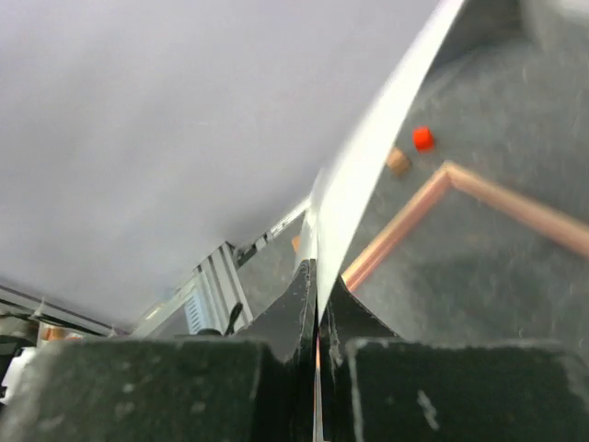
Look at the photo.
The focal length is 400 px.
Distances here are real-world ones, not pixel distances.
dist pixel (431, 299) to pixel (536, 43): 45 centimeters.
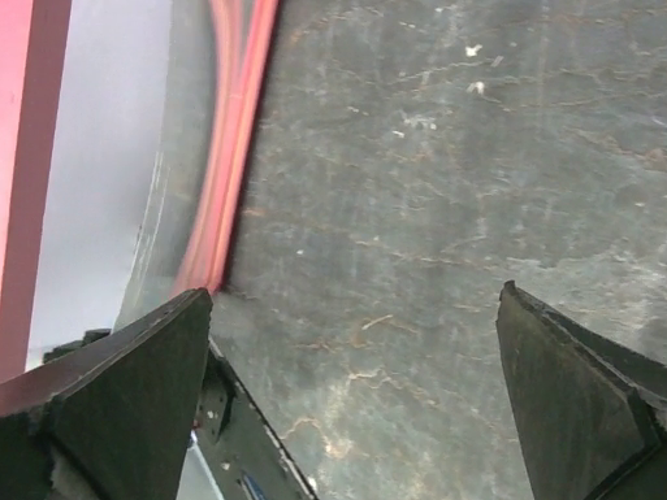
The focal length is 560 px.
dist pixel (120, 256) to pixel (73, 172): 15 centimeters.
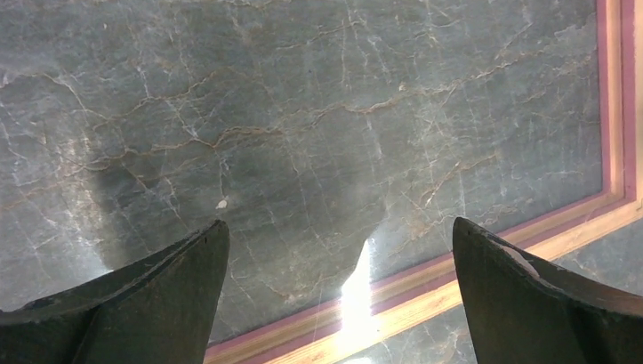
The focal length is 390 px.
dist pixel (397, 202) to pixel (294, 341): 9 centimeters.
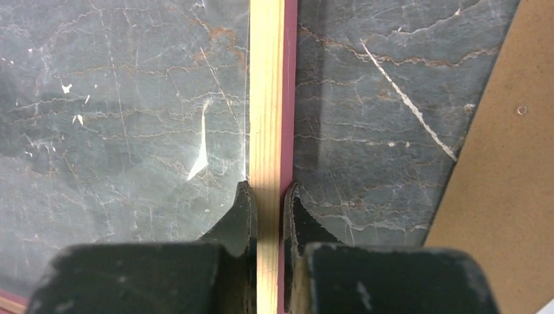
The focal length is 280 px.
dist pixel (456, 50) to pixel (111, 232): 25 centimeters.
